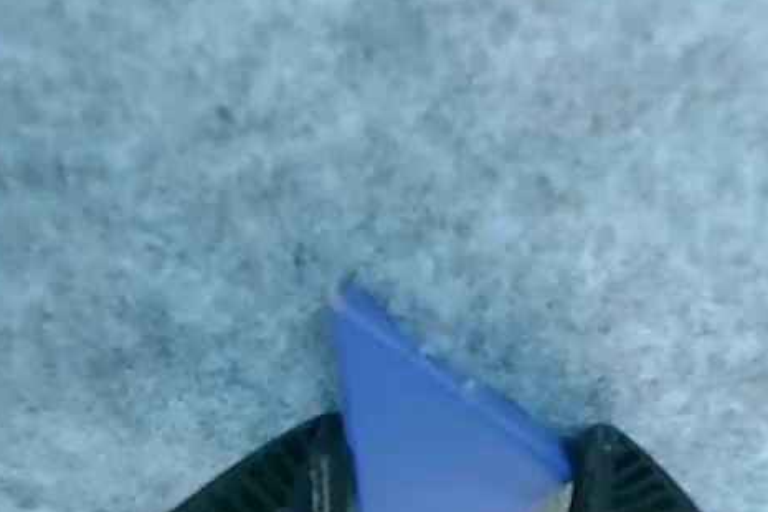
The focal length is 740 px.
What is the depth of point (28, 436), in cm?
11.8
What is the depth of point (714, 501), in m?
0.12
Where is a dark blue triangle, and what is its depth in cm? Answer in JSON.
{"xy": [451, 461], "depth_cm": 10.8}
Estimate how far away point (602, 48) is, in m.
0.09
